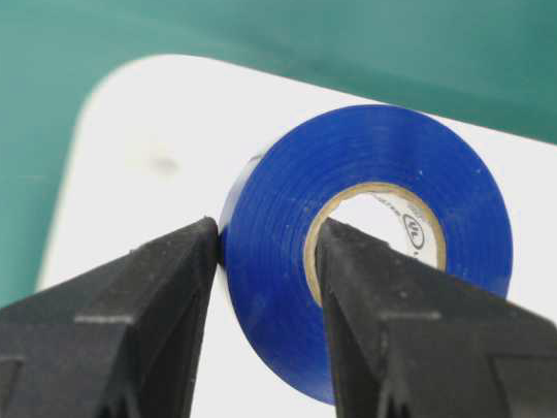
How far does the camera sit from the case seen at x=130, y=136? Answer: 0.24 meters.
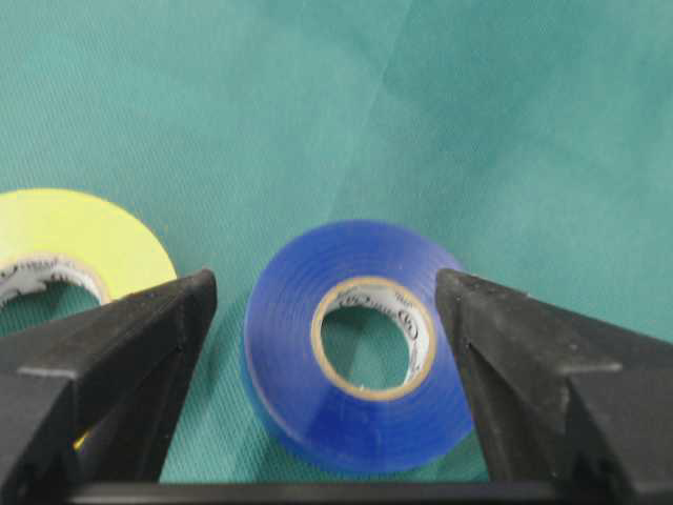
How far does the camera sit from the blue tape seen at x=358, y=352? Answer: 0.21 meters.
